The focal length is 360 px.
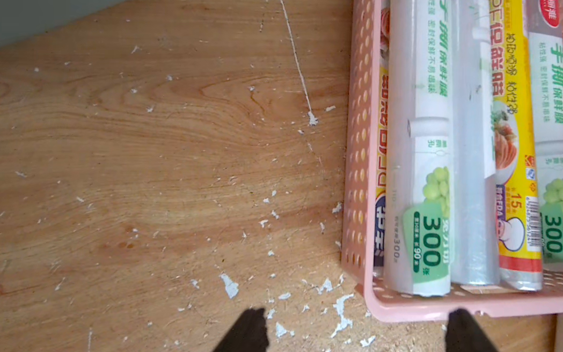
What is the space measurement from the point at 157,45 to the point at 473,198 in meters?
0.275

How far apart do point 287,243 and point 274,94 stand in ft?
0.393

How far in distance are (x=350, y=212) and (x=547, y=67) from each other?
24.7 centimetres

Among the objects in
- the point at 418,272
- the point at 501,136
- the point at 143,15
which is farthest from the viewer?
the point at 143,15

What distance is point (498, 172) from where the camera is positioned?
27.6 cm

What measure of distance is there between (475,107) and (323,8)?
0.166m

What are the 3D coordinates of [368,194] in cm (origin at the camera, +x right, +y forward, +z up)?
(6.1, 24.3, -1.1)

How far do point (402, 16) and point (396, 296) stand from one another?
19.8cm

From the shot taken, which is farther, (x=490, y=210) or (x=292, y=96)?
(x=292, y=96)

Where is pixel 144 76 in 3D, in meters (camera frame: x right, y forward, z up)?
(-0.105, 0.304, 0.076)

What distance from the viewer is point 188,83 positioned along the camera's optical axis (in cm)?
30.8

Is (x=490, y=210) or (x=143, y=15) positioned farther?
(x=143, y=15)

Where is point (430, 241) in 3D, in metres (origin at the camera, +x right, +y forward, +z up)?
(0.104, 0.245, -0.042)

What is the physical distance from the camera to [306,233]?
0.317 metres

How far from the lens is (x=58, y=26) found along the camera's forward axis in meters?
0.289

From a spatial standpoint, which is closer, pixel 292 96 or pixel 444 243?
pixel 444 243

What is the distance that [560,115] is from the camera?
31.0 centimetres

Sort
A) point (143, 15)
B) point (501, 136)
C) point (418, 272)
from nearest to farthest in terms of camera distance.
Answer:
point (418, 272) → point (501, 136) → point (143, 15)

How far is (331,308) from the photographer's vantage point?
31.8 cm

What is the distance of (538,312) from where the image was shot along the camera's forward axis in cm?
25.6

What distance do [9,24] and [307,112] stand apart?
0.687ft

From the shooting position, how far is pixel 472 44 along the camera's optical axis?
26.7 centimetres

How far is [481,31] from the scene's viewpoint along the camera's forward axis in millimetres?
267
